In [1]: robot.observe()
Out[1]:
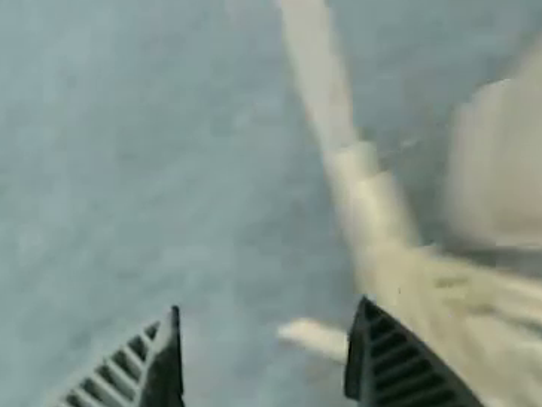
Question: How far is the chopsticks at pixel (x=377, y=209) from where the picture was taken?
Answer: about 25.7 cm

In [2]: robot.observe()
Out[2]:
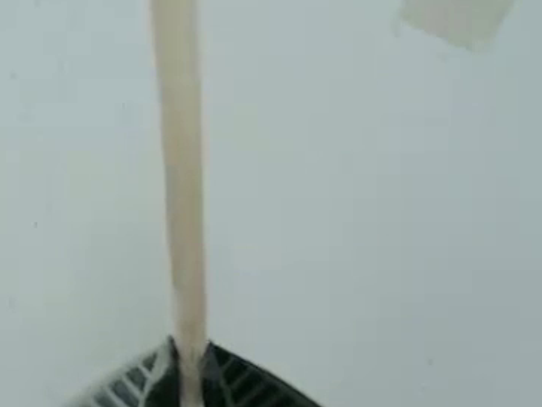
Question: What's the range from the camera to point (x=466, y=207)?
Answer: about 41.8 cm

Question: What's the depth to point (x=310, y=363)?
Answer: about 45.9 cm

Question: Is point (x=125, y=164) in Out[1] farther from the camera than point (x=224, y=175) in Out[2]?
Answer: nope

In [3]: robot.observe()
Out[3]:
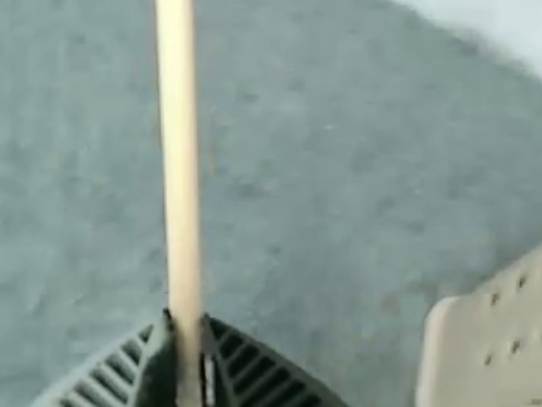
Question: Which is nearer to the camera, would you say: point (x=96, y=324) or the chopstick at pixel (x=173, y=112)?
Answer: the chopstick at pixel (x=173, y=112)

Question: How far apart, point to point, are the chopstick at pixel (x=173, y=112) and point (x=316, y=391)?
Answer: about 5.6 cm

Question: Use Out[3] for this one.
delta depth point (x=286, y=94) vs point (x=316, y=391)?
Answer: about 21.9 cm

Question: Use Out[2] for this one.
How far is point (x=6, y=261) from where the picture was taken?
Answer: about 38.8 cm

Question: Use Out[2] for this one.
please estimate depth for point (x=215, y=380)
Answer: about 11.2 cm

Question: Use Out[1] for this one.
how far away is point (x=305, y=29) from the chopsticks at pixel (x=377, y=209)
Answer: about 7.8 cm

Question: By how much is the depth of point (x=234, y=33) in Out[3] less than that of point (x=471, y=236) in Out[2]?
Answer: 9.1 cm

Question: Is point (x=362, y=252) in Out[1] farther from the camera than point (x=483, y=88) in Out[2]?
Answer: nope

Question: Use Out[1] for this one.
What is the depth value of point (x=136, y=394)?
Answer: about 10.7 cm

